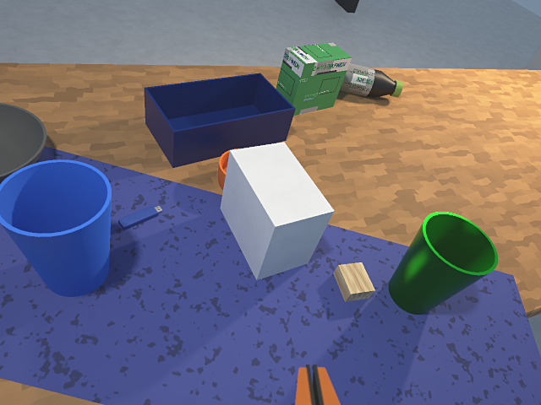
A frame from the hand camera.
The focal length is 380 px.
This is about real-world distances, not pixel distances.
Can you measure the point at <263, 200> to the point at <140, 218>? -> 15.4 cm
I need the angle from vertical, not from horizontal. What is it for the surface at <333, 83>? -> 0°
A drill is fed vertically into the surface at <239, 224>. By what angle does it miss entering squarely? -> 90°
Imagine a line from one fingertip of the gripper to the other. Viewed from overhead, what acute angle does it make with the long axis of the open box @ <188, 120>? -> 32°
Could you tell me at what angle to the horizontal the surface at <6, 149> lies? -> 3°
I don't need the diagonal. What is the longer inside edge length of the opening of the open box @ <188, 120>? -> 18.0 cm
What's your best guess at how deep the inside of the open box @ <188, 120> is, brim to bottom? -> 5.6 cm
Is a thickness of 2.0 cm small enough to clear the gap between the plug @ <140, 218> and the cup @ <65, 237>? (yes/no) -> Yes
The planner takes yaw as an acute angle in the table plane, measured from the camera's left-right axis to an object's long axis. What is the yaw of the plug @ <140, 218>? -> 41°
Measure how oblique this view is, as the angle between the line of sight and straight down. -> 44°
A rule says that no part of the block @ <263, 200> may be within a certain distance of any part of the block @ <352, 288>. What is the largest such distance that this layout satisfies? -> 3.1 cm
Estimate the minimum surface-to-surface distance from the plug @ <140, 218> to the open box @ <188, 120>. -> 7.2 cm
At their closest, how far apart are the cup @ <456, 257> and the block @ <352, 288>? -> 2.6 cm
